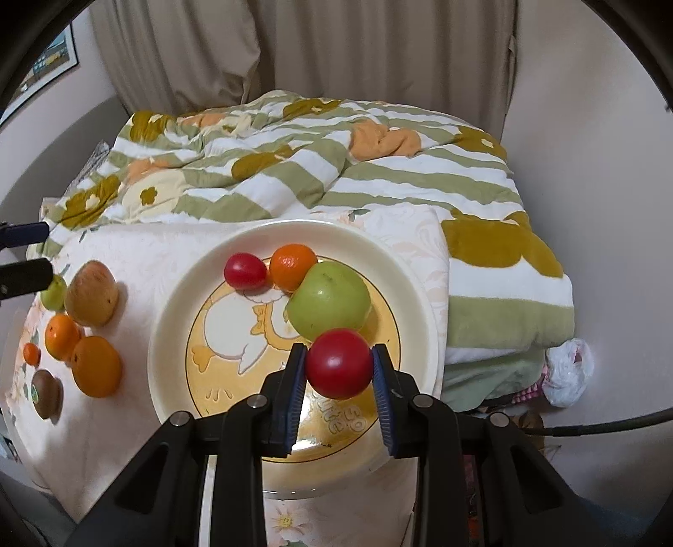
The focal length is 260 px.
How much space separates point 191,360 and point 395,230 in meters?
0.208

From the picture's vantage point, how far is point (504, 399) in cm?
53.7

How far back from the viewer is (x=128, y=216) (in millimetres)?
601

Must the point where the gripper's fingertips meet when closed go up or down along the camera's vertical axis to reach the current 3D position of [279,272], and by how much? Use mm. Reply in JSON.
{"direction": "up", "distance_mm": 47}

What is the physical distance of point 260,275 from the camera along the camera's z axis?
0.193 meters

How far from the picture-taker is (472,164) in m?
0.585

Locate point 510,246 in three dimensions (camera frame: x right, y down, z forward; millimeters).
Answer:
(263, -62, 325)

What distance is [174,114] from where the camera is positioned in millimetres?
1009

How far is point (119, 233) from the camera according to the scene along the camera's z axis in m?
0.280

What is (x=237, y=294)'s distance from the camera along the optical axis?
20.3 cm

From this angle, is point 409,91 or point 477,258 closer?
point 477,258

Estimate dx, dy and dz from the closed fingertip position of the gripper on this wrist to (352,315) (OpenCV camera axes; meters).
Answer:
(0.008, -0.021, 0.015)

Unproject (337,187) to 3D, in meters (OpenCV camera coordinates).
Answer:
(0.001, -0.238, 0.583)

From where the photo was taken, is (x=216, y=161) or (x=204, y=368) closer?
(x=204, y=368)

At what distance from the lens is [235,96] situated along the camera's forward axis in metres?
0.975

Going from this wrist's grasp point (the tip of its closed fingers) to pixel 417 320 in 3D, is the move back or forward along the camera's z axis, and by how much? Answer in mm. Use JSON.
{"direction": "forward", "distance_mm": 31}

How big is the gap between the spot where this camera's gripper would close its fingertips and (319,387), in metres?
0.025

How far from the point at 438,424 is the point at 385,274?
0.430ft

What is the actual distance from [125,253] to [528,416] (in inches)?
37.61

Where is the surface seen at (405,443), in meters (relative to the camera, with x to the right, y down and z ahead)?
(0.020, 0.045, 0.063)

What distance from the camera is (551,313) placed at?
28.0 centimetres

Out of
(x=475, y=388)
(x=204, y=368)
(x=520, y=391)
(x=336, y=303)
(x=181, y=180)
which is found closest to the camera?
(x=336, y=303)

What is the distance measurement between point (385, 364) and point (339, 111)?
3.196 feet

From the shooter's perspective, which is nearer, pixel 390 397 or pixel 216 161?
pixel 390 397

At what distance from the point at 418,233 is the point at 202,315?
20.0 cm

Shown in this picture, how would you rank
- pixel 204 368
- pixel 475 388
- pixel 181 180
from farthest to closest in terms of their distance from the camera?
pixel 181 180 → pixel 475 388 → pixel 204 368

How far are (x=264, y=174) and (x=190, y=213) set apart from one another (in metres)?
0.227
